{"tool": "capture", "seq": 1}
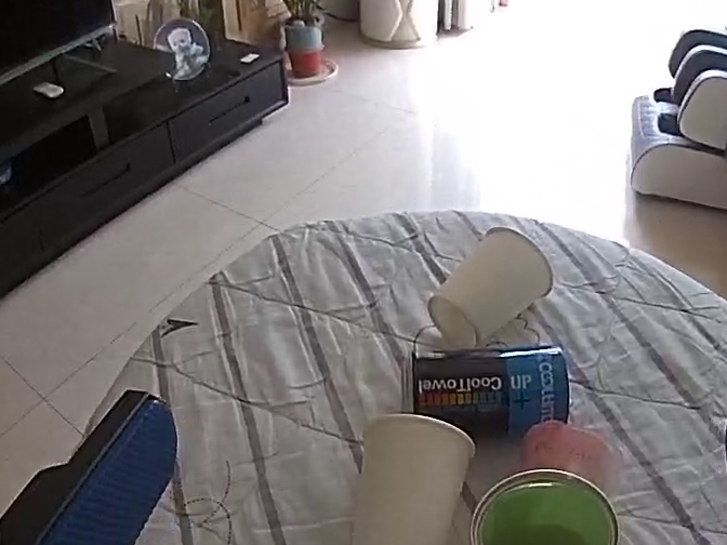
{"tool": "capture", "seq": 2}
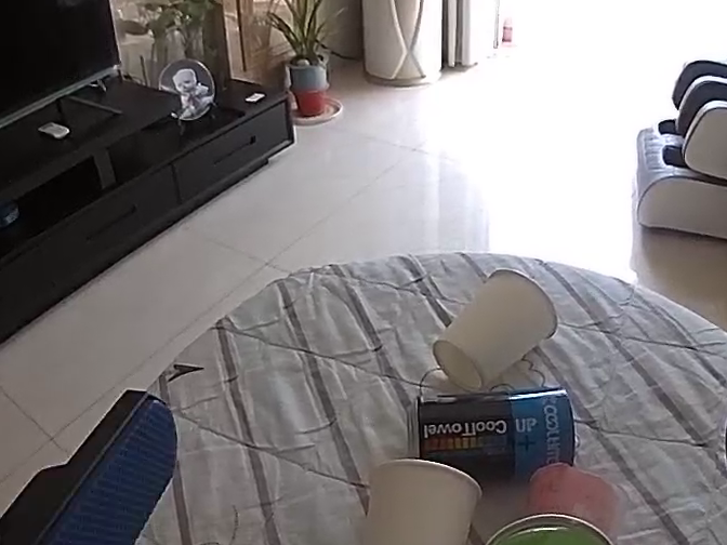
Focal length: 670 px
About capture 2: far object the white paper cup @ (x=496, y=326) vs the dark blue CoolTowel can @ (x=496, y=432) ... The white paper cup.
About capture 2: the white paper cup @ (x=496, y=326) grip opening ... 6 cm.
